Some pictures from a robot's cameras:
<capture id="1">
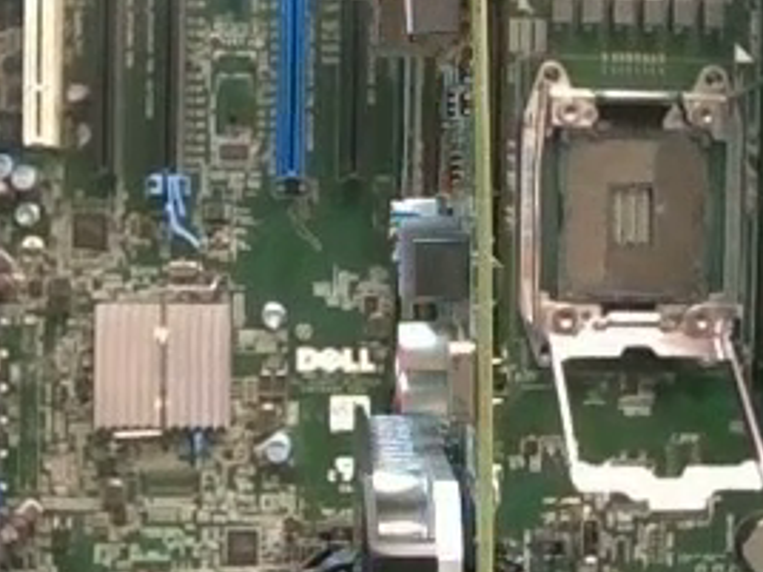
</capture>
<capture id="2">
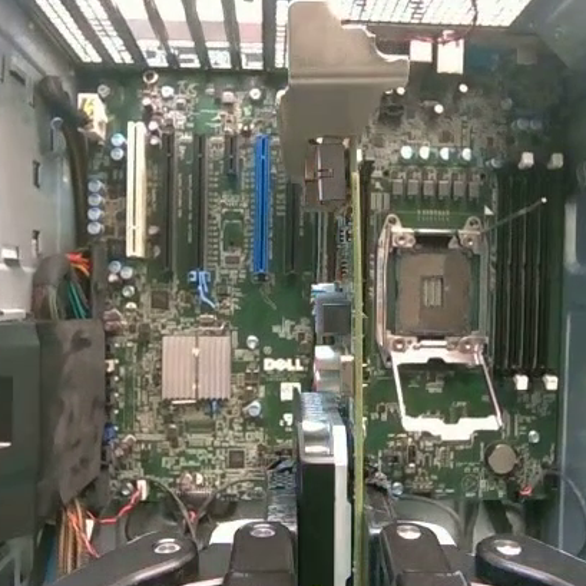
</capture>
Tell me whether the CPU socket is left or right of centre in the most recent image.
Right
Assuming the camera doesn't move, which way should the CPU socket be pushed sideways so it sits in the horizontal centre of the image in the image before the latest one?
Left
